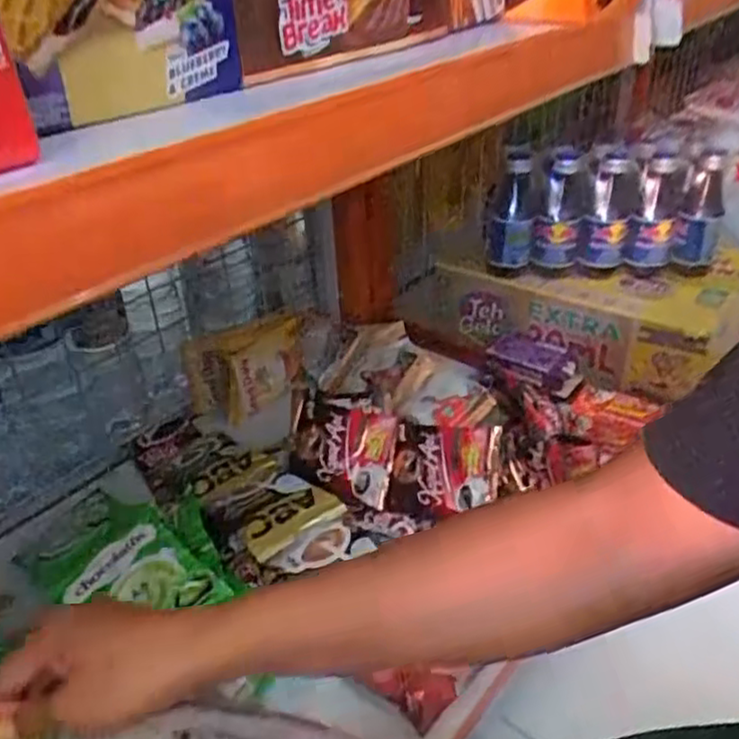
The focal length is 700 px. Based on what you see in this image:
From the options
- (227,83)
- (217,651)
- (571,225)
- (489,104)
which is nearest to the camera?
(217,651)

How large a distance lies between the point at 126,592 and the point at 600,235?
611 mm

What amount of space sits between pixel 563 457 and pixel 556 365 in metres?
0.19

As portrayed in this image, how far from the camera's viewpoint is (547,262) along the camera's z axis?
0.80m

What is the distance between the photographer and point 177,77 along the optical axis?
349 mm

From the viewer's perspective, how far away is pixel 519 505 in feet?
1.18

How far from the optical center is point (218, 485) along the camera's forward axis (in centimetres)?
64.7

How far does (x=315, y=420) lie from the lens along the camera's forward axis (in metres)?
0.66

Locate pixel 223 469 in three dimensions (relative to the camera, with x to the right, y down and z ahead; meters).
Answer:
(-0.138, 0.095, 0.666)

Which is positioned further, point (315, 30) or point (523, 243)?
point (523, 243)

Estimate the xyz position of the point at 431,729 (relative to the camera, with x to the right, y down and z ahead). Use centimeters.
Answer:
(4.3, 24.9, 48.8)

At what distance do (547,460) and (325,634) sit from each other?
31.8 cm

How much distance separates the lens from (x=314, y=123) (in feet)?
1.11

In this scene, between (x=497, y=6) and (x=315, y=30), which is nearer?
(x=315, y=30)

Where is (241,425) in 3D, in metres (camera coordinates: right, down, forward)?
(-0.145, 0.064, 0.800)

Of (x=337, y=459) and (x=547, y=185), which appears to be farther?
(x=547, y=185)

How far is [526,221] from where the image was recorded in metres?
0.79

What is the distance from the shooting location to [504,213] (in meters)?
0.78

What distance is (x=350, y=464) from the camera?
0.65 meters

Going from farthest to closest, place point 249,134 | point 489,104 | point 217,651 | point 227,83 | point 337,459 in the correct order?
1. point 337,459
2. point 489,104
3. point 227,83
4. point 217,651
5. point 249,134

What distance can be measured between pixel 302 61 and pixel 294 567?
1.172 ft

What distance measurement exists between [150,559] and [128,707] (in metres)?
0.20

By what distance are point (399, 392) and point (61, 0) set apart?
19.69 inches
